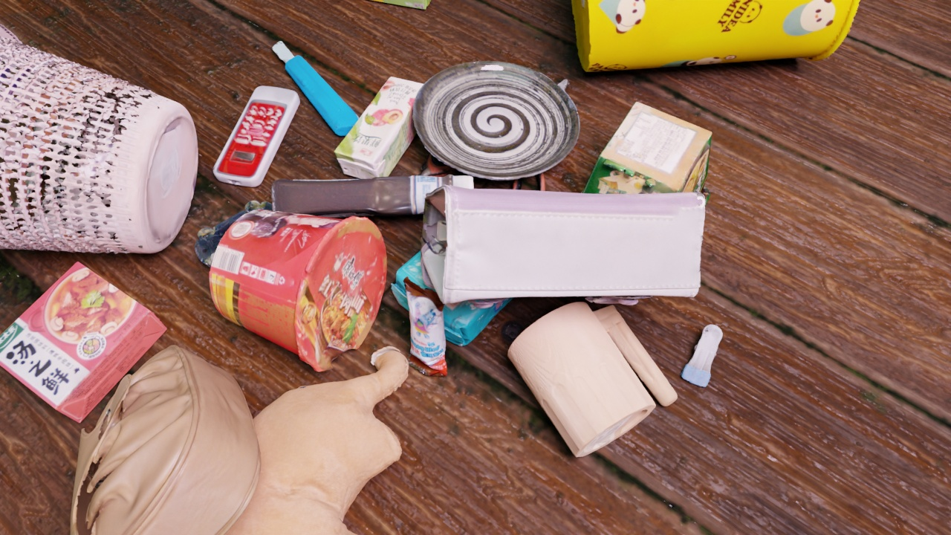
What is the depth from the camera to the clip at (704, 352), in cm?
61.7
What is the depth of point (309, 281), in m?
0.558
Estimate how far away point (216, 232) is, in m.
0.676
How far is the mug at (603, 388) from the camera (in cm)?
58.8
